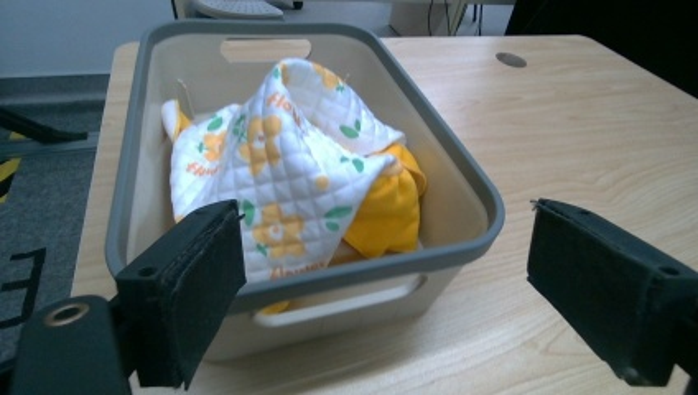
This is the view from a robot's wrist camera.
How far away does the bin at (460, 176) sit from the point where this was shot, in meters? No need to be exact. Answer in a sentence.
The bin at (460, 176) has a depth from the camera of 0.23 m.

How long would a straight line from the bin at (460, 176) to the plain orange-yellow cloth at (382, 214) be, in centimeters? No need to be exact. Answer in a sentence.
In the real scene, the bin at (460, 176) and the plain orange-yellow cloth at (382, 214) are separated by 5 cm, point to point.

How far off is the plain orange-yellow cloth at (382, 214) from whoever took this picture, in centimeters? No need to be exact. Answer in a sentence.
From where the picture was taken, the plain orange-yellow cloth at (382, 214) is about 22 cm away.

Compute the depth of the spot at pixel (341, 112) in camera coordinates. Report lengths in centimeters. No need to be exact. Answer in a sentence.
The range from the camera to the spot at pixel (341, 112) is 23 cm.

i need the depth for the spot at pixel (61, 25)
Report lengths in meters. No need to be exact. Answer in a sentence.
From the lens, the spot at pixel (61, 25) is about 1.17 m away.

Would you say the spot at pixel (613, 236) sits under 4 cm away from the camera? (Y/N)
N

